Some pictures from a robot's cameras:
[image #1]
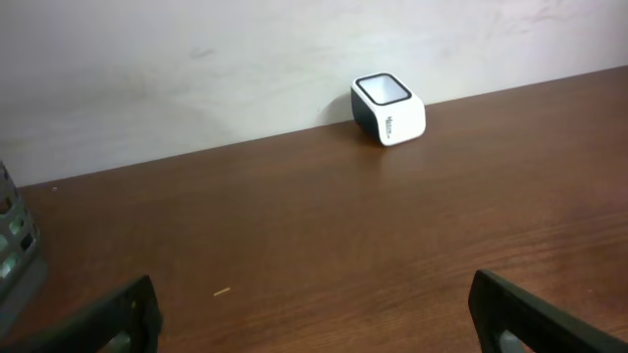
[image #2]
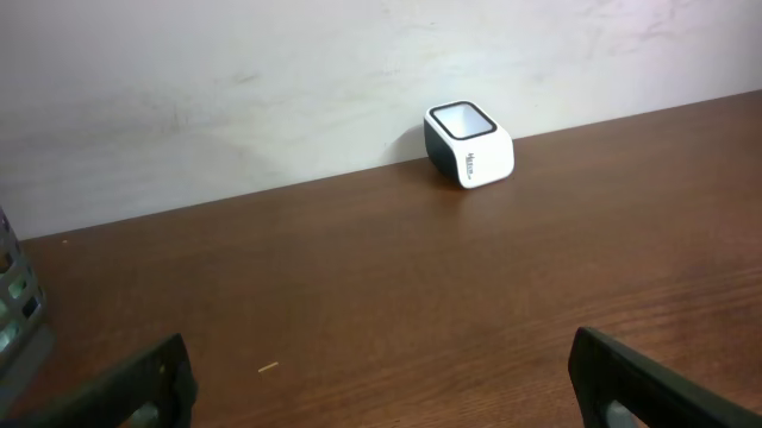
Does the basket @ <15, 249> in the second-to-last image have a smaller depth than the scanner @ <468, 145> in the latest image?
Yes
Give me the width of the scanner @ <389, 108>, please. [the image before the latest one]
Approximately 12.4 cm
